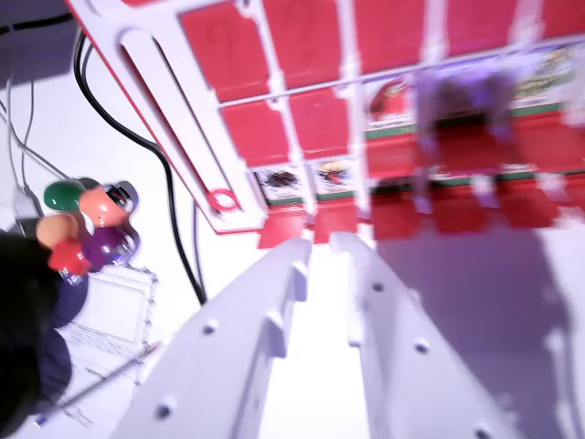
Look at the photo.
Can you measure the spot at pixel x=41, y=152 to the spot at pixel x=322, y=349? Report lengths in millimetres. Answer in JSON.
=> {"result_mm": 273}
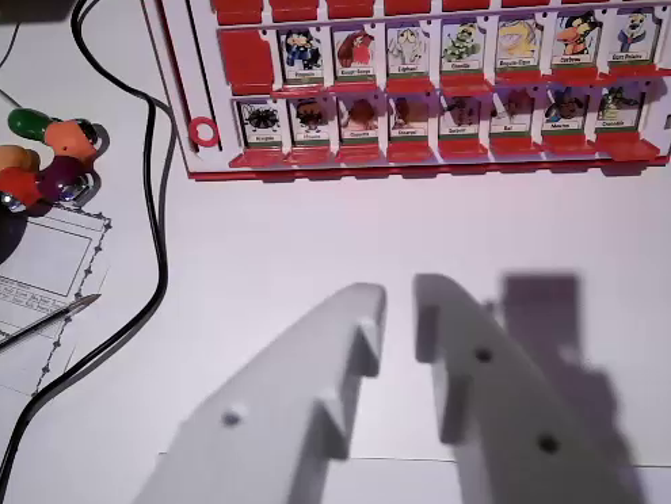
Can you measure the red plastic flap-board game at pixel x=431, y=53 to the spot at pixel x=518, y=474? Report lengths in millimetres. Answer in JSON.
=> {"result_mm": 257}
